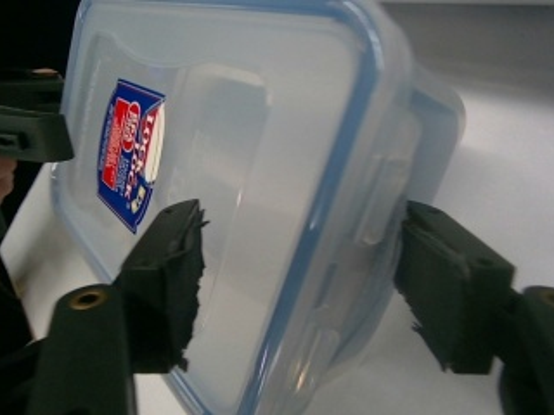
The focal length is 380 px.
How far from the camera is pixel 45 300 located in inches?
12.52

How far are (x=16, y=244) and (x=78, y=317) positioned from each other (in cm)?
40.6

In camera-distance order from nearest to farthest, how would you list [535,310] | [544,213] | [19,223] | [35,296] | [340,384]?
[535,310]
[544,213]
[340,384]
[35,296]
[19,223]

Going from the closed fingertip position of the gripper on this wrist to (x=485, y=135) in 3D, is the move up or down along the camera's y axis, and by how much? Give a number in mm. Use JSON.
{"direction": "up", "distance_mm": 34}

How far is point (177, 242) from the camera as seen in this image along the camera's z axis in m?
0.08

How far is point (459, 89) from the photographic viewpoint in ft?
0.52

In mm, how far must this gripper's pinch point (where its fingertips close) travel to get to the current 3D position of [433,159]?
61

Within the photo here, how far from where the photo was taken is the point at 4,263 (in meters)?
0.40

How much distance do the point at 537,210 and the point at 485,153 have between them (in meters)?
0.03

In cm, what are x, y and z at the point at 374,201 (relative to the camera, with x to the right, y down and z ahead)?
(2.3, -0.1, 9.0)

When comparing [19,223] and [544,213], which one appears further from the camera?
[19,223]

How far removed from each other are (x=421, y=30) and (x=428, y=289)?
5.61 inches

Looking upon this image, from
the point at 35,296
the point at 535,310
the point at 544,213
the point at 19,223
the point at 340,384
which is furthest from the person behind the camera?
the point at 19,223

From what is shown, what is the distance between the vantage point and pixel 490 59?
6.09 inches

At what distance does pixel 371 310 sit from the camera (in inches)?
5.12

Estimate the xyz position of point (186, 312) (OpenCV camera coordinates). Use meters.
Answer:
(-0.020, 0.023, 0.081)

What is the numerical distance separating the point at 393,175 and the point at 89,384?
75 millimetres

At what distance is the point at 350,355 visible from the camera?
0.15m

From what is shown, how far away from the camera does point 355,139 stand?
81 mm

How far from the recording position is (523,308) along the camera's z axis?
0.219ft

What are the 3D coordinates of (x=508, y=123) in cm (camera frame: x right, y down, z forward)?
(8.8, -3.2, 14.4)

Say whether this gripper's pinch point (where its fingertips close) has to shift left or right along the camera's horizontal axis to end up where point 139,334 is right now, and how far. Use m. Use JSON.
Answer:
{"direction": "left", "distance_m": 0.032}

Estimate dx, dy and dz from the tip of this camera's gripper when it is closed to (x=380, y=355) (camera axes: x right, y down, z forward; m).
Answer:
(0.035, 0.052, 0.036)

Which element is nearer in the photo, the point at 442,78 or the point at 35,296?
the point at 442,78

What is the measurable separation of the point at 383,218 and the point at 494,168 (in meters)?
0.07

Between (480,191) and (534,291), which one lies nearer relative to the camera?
(534,291)
